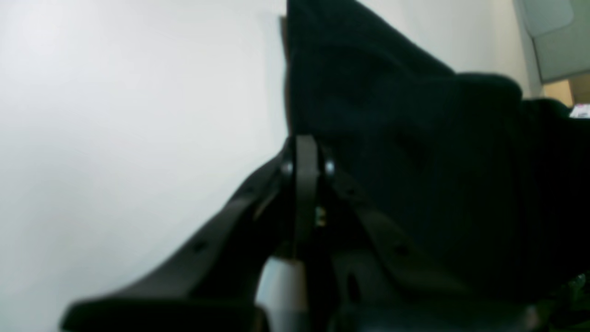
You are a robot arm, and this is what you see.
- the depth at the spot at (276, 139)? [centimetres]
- 12.5 cm
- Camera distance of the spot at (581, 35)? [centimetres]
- 45.3 cm
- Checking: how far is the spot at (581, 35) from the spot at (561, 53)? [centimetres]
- 3.8 cm
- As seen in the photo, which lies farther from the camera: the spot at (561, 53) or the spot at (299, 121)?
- The spot at (561, 53)
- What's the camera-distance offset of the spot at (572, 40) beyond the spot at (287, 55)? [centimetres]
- 32.9 cm
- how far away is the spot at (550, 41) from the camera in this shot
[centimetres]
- 48.3 cm
